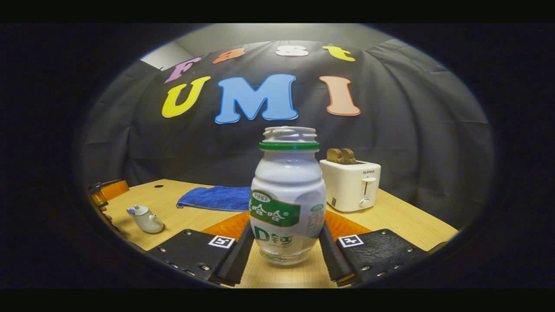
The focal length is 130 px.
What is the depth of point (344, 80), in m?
0.410
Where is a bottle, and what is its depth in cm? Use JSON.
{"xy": [288, 189], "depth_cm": 7.8}
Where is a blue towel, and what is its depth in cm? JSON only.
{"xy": [224, 198], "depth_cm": 38.5}
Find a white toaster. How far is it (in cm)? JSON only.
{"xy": [351, 180], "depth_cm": 27.6}
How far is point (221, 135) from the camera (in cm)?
50.5
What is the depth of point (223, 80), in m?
0.445
